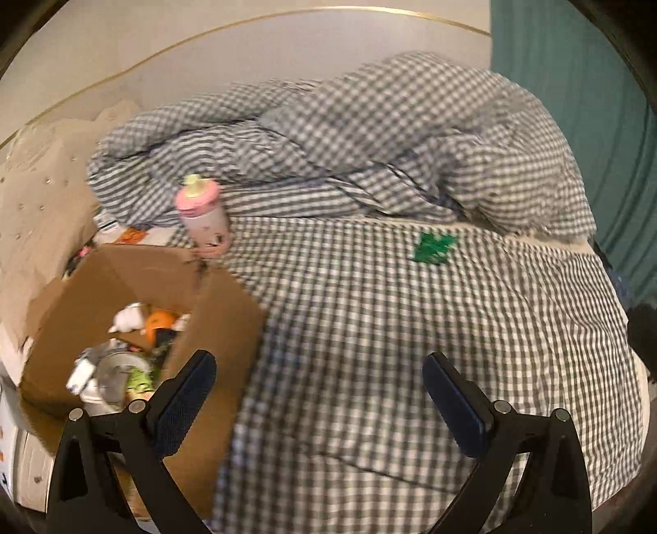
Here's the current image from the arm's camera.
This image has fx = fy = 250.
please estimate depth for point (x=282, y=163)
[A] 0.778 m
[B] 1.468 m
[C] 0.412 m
C
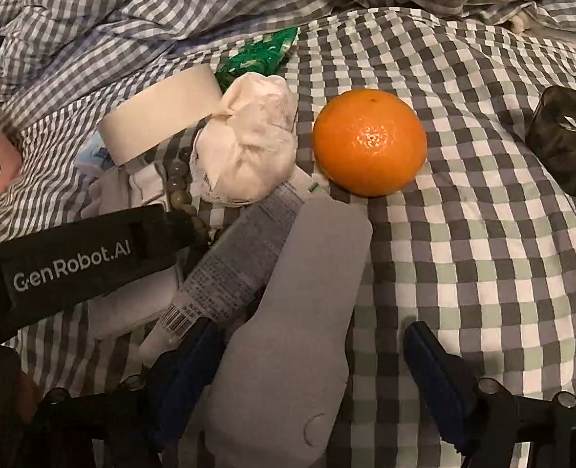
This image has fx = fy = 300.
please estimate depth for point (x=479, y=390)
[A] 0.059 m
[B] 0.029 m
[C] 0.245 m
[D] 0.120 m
A
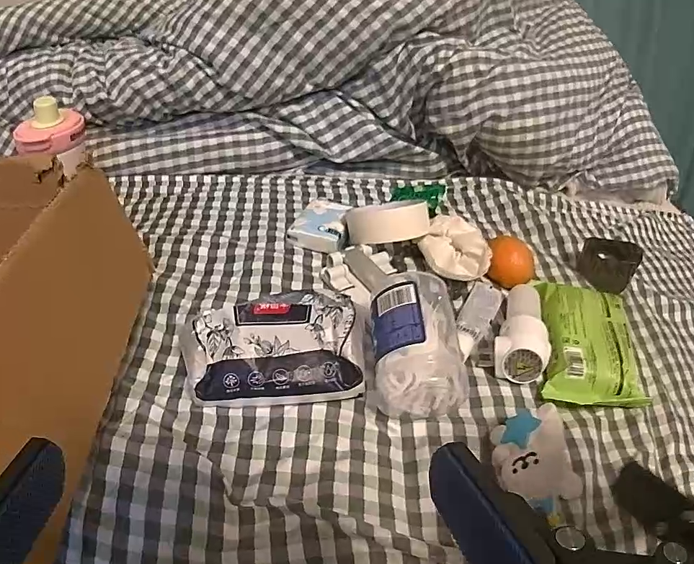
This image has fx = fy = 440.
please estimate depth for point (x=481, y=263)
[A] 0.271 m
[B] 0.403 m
B
